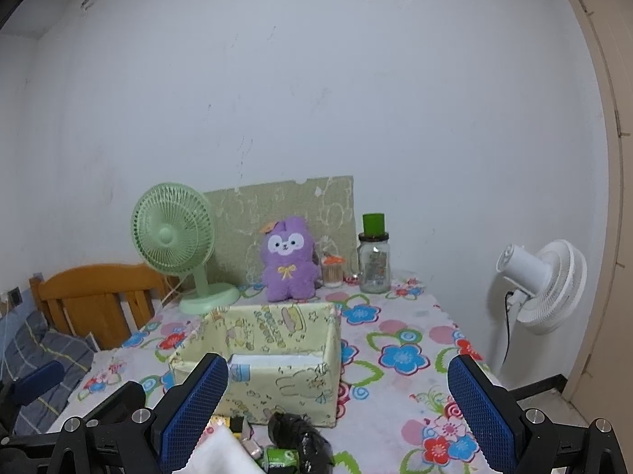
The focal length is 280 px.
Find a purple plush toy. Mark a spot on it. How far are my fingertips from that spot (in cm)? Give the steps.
Where the fingertips would meet: at (339, 355), depth ≈ 12.9 cm
Purple plush toy: at (287, 251), depth ≈ 66.3 cm
Forward = object depth − fingertip depth = 66.3 − 12.9 = 53.4 cm
Right of the fingertips ≈ -11.9 cm
Down from the fingertips ≈ -10.1 cm
Total distance = √(forward² + right² + down²) = √(53.4² + (-11.9)² + (-10.1)²) = 55.6 cm
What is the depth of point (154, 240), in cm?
51.0
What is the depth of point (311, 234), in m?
0.76
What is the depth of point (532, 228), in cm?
76.2
